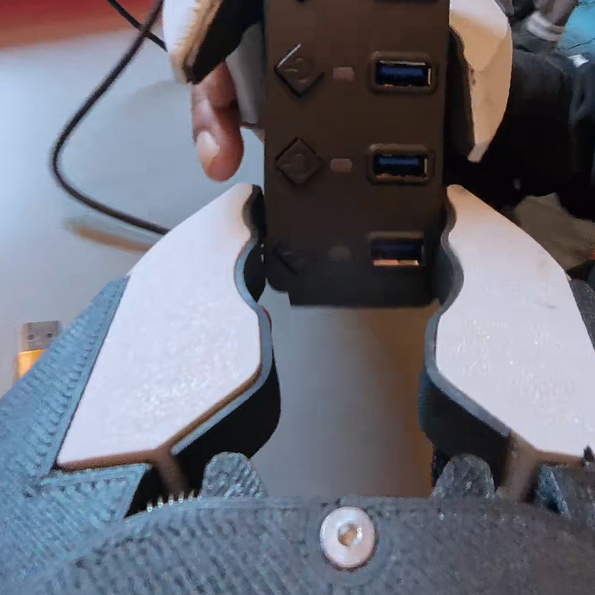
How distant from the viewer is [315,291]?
11.8 centimetres

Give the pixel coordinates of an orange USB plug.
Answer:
[36, 344]

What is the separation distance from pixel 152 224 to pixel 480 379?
0.634ft

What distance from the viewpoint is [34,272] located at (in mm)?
205

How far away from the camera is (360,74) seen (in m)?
0.100

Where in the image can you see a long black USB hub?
(351, 28)

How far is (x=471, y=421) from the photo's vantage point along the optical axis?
0.226ft

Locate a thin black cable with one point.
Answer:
(96, 97)

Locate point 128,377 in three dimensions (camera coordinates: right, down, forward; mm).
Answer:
(-25, 11, 78)

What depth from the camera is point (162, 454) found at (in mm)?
69

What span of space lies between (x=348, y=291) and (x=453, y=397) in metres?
0.051

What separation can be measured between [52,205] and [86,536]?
0.197 metres

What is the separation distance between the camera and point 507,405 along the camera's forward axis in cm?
6.8

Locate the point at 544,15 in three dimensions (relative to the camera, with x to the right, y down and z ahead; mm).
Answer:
(475, -538, 752)

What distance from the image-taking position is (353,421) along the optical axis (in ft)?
0.730

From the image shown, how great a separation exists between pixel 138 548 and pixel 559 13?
1030 mm

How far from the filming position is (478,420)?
68 mm
